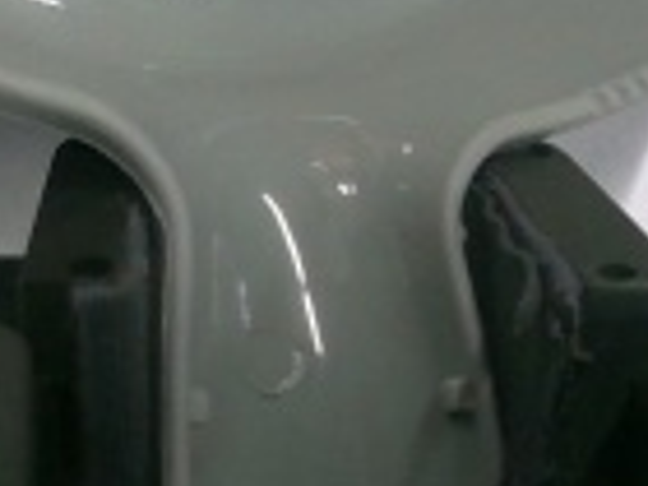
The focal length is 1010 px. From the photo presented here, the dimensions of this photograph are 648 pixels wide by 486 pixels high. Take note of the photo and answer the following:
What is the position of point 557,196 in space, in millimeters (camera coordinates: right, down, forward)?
(20, -4, 89)

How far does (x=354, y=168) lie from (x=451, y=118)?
0.53 inches

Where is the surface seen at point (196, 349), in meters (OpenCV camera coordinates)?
(-0.011, 0.009, 0.085)

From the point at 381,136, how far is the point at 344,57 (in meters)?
0.019

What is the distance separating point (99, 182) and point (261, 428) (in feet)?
0.087

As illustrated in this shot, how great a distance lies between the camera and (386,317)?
0.293ft

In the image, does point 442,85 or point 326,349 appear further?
point 442,85

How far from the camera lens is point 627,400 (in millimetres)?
80

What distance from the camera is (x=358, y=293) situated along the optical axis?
9.0 centimetres

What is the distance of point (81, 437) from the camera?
7.6cm

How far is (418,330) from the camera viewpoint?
0.293 feet

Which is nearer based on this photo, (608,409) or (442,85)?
(608,409)

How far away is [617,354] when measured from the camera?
78mm

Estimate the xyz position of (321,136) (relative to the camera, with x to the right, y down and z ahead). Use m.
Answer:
(0.000, -0.010, 0.099)

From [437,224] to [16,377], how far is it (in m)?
0.042

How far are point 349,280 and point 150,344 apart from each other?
2.0cm

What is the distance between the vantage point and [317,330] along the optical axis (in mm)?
88

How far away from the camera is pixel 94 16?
109 millimetres

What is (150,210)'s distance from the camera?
0.287ft
